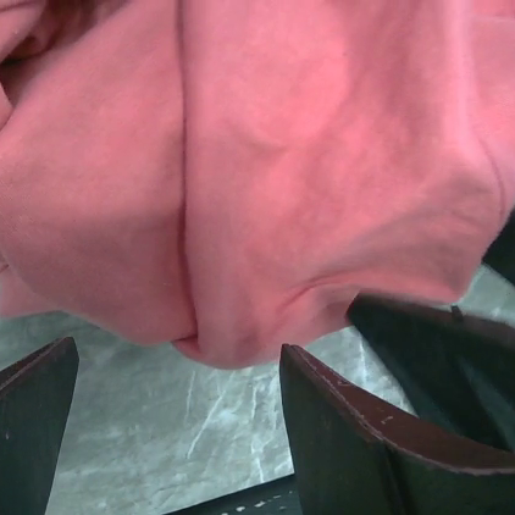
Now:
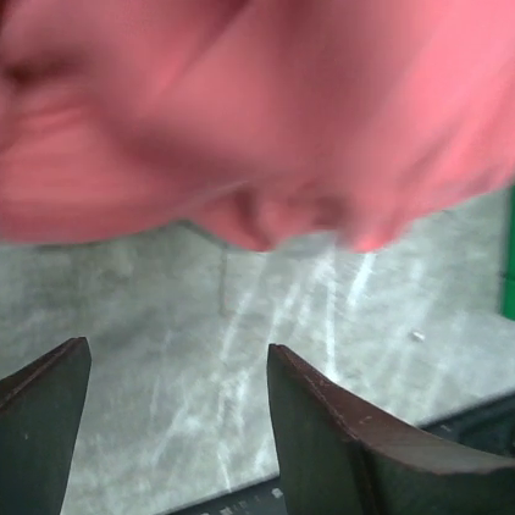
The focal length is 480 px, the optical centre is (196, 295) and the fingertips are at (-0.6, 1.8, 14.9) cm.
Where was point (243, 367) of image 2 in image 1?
[275, 363]
